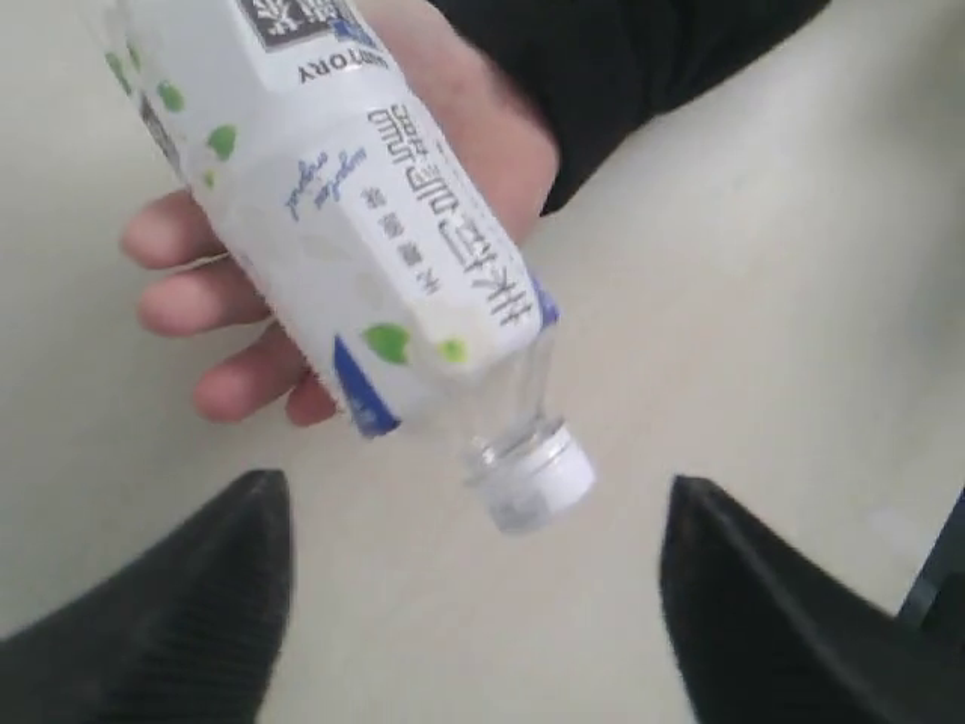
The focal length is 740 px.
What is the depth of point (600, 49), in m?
0.224
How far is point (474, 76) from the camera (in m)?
0.206
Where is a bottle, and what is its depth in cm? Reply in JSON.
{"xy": [379, 227], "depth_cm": 12.5}
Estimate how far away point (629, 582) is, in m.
0.322
